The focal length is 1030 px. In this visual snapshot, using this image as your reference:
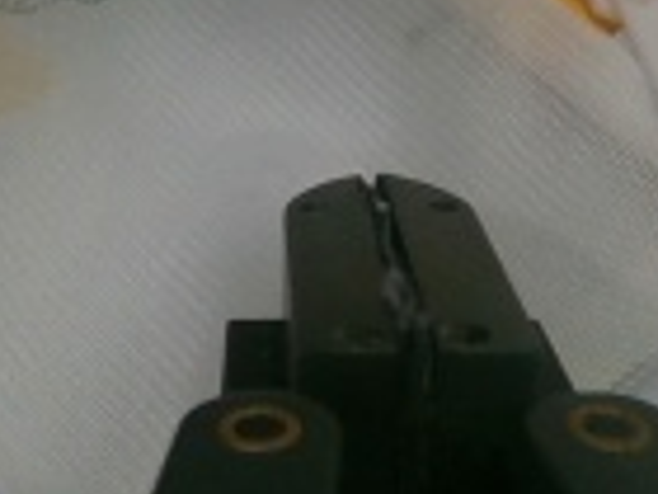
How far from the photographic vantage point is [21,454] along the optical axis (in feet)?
0.389

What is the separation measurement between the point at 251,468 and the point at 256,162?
0.215 feet

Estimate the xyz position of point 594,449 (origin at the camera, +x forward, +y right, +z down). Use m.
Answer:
(0.064, 0.016, 0.012)

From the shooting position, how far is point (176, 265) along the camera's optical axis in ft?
0.399

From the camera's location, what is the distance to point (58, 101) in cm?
13.0

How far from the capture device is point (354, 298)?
3.03 inches

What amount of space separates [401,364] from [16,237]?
7.1cm

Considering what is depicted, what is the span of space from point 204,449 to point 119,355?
57 mm

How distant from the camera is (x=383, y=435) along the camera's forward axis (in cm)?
7.2

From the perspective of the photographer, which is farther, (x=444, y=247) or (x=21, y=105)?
(x=21, y=105)

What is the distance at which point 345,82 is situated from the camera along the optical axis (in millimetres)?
126

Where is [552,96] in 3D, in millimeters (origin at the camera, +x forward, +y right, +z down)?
(121, 26, -18)

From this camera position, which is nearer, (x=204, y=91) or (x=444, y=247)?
(x=444, y=247)

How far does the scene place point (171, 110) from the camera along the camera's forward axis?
0.127 m

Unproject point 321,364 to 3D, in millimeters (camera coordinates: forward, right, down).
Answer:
(71, -1, 8)

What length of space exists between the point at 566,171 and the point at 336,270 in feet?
0.155

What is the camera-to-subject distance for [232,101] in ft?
0.416

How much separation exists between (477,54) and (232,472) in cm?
7.6

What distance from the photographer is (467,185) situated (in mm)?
120
